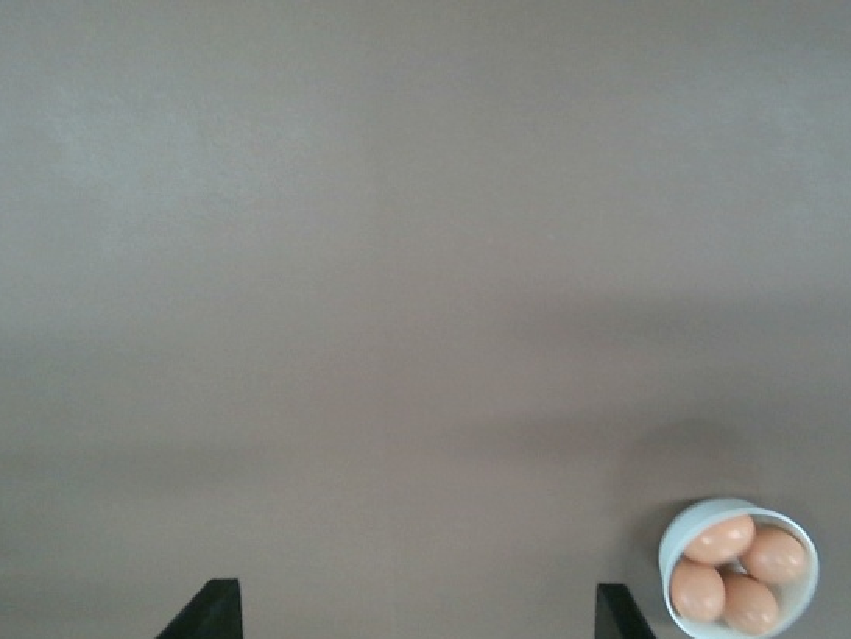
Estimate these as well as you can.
What's the actual width across the egg seen at (728, 538)? Measure in mm. No need to be exact. Use a full sentence.
The egg seen at (728, 538) is roughly 30 mm across.
Find the real distance, not the image one, between the egg seen at (728, 538) and the white bowl seen at (794, 596). Measure in mm. No need to be exact. Use a full sentence.
A straight line from the egg seen at (728, 538) to the white bowl seen at (794, 596) would be 82 mm long.
Give the true size of the egg seen at (728, 538) along its longest axis. Measure in mm. No need to be exact. Use a full sentence.
Physically, the egg seen at (728, 538) is about 57 mm in length.
